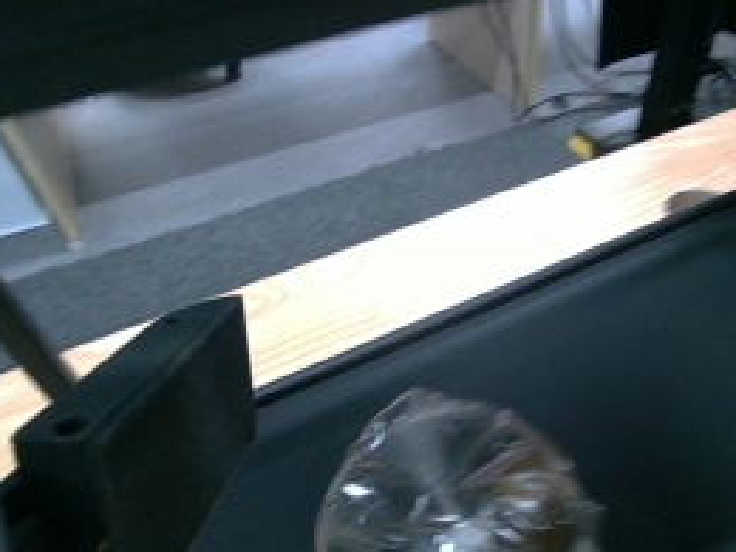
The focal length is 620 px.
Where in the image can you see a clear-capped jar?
(462, 527)

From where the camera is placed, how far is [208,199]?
1629 millimetres

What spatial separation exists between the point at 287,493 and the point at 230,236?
1281mm

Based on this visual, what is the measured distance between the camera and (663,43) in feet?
4.103

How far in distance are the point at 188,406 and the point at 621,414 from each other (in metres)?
0.235

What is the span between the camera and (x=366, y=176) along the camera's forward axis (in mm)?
1637

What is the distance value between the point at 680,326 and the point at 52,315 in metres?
1.335

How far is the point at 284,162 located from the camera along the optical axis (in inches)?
67.97

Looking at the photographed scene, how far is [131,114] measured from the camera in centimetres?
203.3

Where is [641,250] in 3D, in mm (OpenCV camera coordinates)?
(160, -15, 342)

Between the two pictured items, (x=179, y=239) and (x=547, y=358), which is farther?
(x=179, y=239)

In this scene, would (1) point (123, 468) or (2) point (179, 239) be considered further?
(2) point (179, 239)

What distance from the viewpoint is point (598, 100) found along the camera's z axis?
1.814 meters

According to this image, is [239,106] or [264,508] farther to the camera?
[239,106]

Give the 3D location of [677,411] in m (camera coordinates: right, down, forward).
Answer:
(0.141, 0.062, 0.262)

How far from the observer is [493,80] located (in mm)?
1910

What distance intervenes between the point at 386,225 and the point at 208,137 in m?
0.704

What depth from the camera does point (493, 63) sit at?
186.5 centimetres
